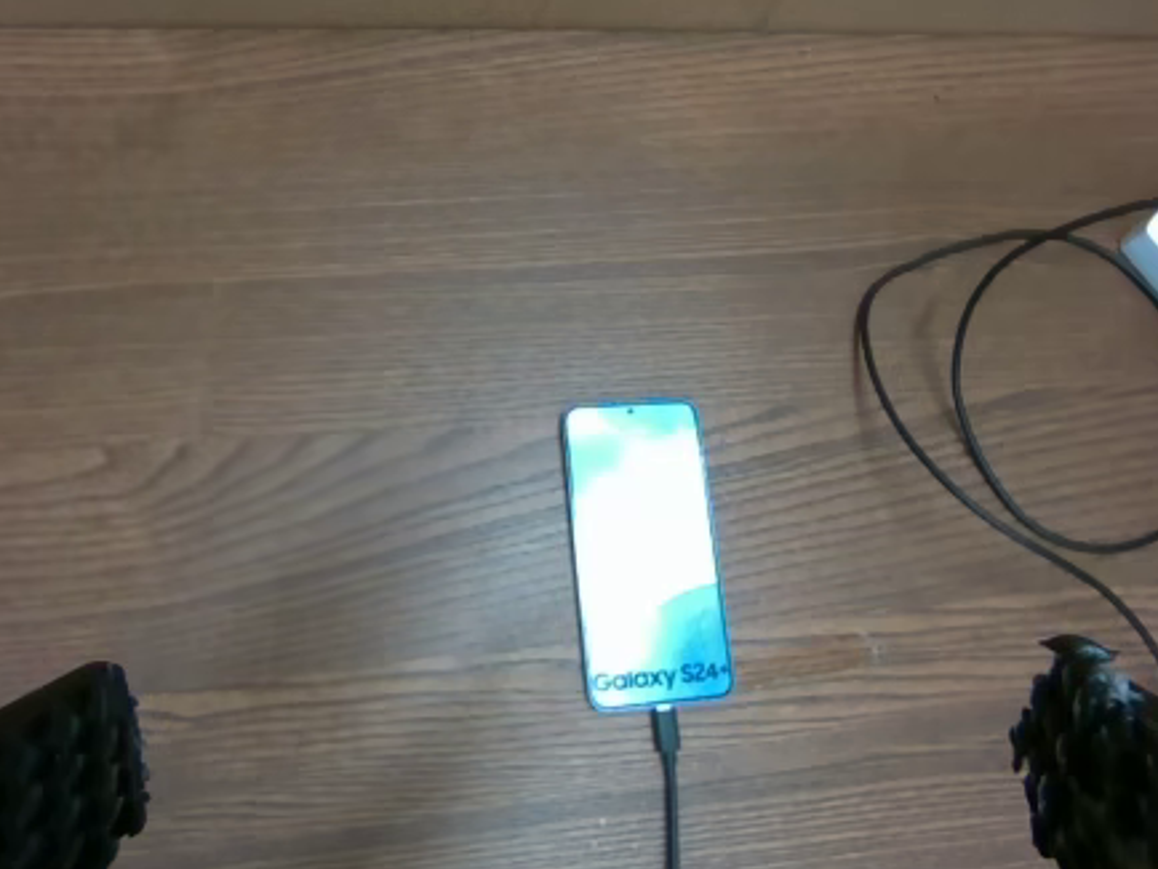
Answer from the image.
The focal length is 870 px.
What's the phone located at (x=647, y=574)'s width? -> Something like 74 mm.
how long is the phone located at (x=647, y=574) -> Maybe 156 mm.
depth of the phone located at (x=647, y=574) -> Looks like 452 mm.
